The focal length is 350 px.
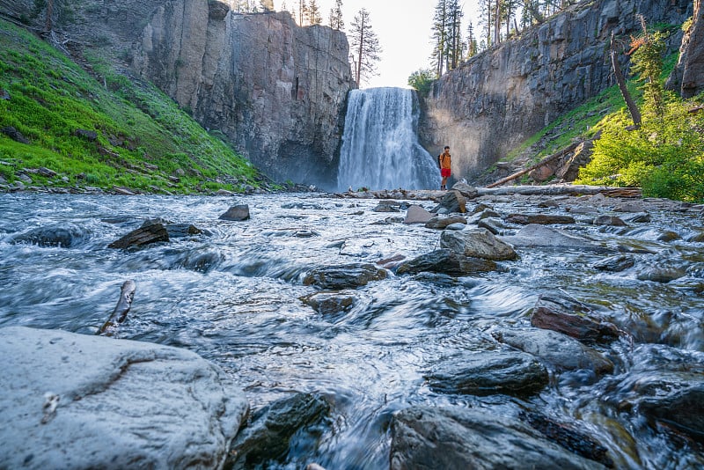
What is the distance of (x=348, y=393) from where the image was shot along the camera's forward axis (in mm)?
1640

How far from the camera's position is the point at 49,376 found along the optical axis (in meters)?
1.16

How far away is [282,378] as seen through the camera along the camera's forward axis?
1756 millimetres

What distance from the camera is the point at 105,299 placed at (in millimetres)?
3006

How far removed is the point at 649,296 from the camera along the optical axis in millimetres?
2697

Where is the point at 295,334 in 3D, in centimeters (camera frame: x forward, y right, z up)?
(233, -37, -66)

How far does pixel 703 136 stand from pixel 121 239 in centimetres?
1368

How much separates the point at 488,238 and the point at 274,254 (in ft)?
8.86

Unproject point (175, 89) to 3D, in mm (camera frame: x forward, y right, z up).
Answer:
(29328, -14642, 12086)

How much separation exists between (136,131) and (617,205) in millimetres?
22685

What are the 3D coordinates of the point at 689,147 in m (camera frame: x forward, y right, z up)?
(9.26, 8.84, 2.29)

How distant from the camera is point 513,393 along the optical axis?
1595 millimetres

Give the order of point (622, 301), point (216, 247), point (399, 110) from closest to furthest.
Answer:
point (622, 301)
point (216, 247)
point (399, 110)

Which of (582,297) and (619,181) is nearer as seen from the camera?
(582,297)

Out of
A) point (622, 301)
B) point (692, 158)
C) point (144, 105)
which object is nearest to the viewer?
point (622, 301)

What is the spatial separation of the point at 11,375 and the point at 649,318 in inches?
126

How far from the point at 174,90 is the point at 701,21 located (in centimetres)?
3459

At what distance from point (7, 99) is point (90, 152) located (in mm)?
3689

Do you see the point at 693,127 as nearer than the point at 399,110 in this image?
Yes

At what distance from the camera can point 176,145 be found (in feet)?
72.5

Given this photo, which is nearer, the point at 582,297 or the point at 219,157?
the point at 582,297

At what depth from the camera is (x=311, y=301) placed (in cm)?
294

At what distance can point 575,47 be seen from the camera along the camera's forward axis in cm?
3008
